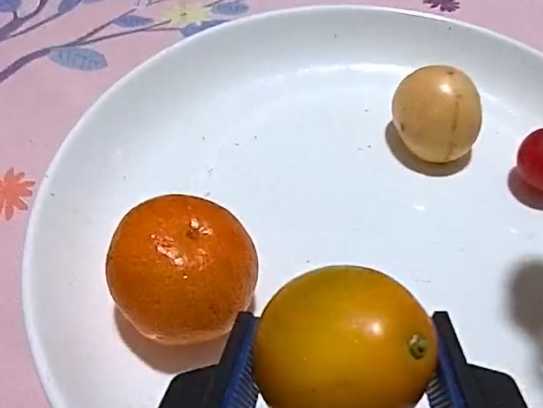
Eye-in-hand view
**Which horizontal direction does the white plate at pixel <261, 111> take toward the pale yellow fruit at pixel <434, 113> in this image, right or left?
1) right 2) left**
1

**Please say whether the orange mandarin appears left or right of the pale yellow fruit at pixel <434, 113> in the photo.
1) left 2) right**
1

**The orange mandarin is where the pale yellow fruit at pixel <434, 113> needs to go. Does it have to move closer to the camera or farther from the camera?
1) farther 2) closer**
2

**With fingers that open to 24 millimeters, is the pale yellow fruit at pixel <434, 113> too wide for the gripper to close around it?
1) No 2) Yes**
2

